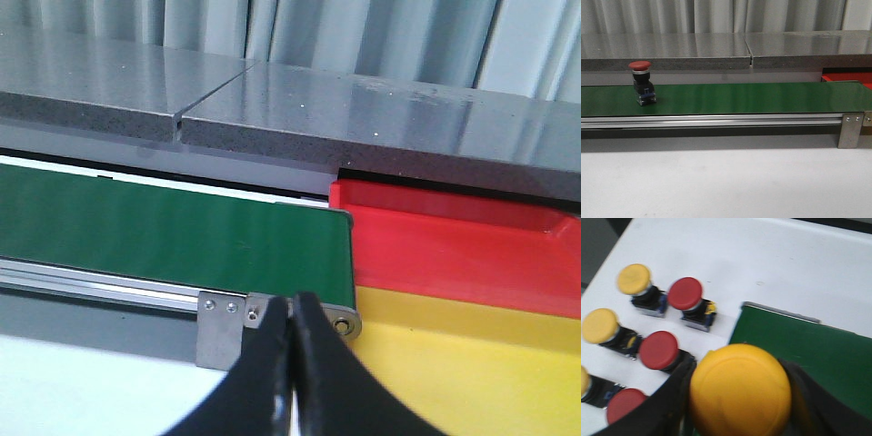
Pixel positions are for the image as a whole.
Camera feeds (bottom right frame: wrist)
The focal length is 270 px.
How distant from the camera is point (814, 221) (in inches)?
14.93

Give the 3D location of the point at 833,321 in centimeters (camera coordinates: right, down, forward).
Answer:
(13.0, -0.7, 32.4)

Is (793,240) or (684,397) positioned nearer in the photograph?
(684,397)

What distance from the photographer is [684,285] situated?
0.927ft

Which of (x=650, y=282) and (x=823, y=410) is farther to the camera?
(x=650, y=282)

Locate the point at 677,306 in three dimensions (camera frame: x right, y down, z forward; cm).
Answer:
(-5.0, -2.1, 27.5)

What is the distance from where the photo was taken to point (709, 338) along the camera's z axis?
337 mm

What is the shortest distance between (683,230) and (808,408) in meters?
0.374

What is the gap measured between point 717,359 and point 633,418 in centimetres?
3.7

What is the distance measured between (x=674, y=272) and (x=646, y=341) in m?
0.147

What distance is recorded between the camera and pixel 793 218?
1.273 ft

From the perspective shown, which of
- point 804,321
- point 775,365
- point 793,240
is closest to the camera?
point 775,365

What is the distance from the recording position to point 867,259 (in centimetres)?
34.8

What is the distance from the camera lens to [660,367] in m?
0.255

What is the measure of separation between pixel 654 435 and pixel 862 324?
30.8 centimetres

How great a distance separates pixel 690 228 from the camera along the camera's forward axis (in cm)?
40.6

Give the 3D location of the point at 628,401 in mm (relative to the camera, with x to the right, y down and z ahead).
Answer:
(-87, 66, 245)

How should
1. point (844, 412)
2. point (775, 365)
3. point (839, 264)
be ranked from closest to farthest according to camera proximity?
point (844, 412)
point (775, 365)
point (839, 264)

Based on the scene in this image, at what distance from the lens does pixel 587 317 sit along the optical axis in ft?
0.932

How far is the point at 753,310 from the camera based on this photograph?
0.267 m

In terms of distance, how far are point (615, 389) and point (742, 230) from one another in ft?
0.886

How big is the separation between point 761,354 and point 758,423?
0.083 feet

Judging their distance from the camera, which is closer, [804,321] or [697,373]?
[697,373]
